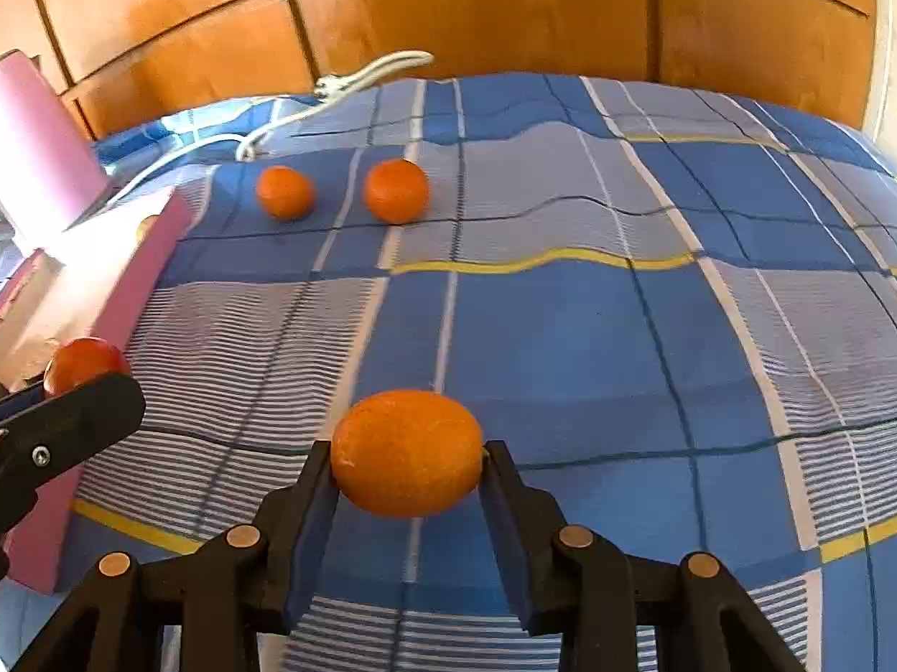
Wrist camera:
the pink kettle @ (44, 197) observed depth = 33.9 centimeters
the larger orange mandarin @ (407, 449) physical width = 3.7 centimeters
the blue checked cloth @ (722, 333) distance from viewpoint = 15.7 centimeters
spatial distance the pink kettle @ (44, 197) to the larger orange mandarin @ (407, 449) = 48.9 centimeters
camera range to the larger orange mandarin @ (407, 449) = 10.0 centimeters
